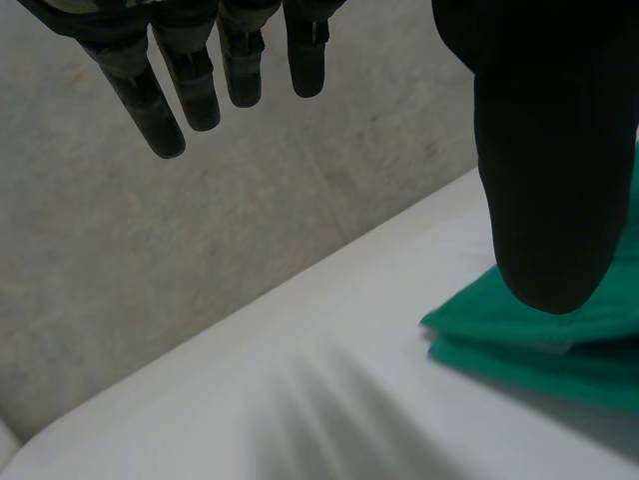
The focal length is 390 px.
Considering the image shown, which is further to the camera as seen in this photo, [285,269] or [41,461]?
[285,269]

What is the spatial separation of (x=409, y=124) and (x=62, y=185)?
55.7 centimetres

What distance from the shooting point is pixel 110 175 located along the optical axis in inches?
22.09

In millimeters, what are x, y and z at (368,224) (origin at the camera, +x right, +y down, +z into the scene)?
(85, -33, 686)

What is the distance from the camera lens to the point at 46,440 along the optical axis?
0.505 m

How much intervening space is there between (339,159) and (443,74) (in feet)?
0.840

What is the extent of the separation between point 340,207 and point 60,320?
0.456 meters

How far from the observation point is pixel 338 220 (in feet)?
2.198

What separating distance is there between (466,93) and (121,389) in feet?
2.486

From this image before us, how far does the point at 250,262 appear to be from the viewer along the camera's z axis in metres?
0.631

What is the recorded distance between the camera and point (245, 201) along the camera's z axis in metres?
0.621

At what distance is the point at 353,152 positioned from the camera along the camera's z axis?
2.193ft

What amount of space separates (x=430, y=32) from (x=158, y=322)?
673 millimetres

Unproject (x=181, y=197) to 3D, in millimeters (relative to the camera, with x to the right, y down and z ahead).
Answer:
(-211, -69, 593)

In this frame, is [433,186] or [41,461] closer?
[41,461]

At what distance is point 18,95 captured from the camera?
0.520m

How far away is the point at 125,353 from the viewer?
1.920ft

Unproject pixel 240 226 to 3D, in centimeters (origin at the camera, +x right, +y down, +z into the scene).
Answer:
(-12.7, -2.7, 62.2)

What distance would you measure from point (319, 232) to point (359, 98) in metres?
0.238

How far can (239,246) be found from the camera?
62.4cm
